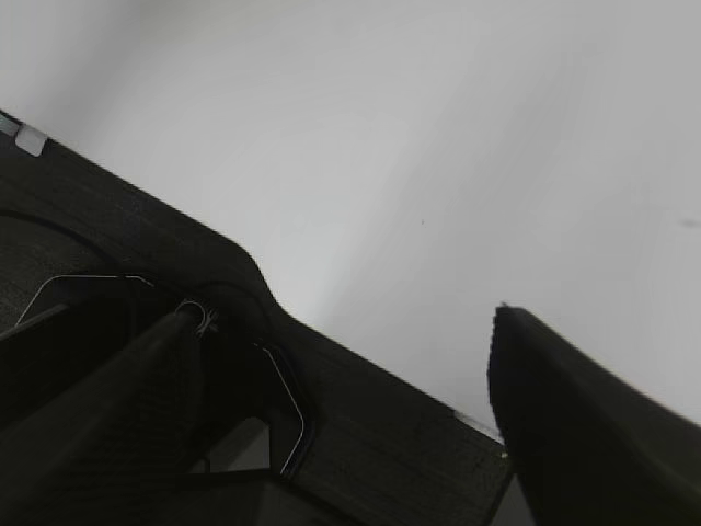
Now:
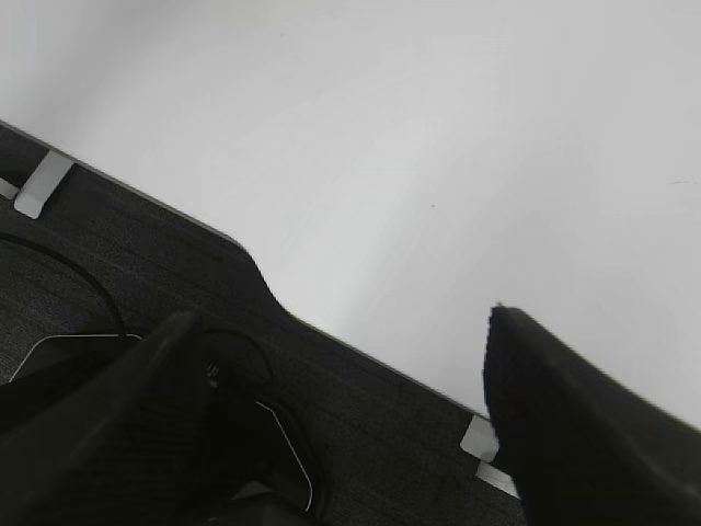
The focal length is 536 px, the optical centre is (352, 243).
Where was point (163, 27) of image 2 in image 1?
[171, 43]
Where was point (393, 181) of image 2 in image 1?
[386, 219]
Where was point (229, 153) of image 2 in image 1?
[235, 182]
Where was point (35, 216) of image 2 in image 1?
[37, 154]
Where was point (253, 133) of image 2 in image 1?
[258, 162]
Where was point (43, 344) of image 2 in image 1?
[51, 283]
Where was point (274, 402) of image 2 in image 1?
[270, 343]
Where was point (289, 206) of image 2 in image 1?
[290, 235]
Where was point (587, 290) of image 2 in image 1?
hidden
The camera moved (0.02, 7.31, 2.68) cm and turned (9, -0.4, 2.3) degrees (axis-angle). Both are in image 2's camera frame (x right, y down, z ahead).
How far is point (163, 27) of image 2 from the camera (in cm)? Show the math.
Same point in image 1: (171, 43)
Lens distortion: small
Corrected for the turn = (171, 43) rotated by (-9, 0.4, -2.3) degrees = (177, 142)
Shift in y = 142 - 27 = 115 px
Pixels from centre = 142 - 243 = -101 px
Depth = (focal length * move down - pixels from centre * move ahead) / shift = (536 * 7.31 - (-101) * 2.68) / 115 = (3918.16 - (-270.68)) / 115 = 4188.84 / 115 = 36.4 cm
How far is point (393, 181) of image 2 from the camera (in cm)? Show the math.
Same point in image 1: (386, 219)
Lens distortion: small
Corrected for the turn = (386, 219) rotated by (-9, 0.4, -2.3) degrees = (391, 302)
Shift in y = 302 - 181 = 121 px
Pixels from centre = 302 - 243 = 59 px
Depth = (focal length * move down - pixels from centre * move ahead) / shift = (536 * 7.31 - 59 * 2.68) / 121 = (3918.16 - 158.12) / 121 = 3760.04 / 121 = 31.1 cm
